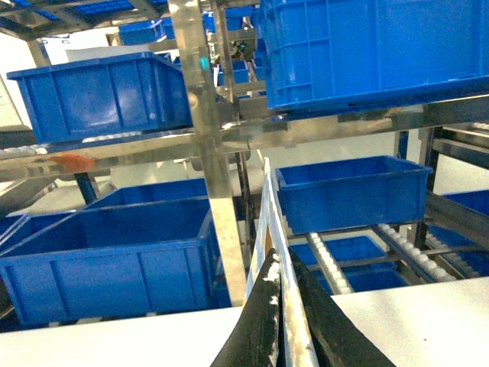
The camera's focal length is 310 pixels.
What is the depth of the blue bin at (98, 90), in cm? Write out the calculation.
True size ≈ 16.6 cm
Edge pixels: (94, 59), (104, 134)
Size in the image = √((104 - 94)² + (134 - 59)²) = 76 px
Distance from the camera = focal length · true size / size in the image = 310 · 16.6 / 76 = 67.7 cm
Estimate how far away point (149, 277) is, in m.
0.646
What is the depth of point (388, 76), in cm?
41.9
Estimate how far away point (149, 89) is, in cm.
70.7
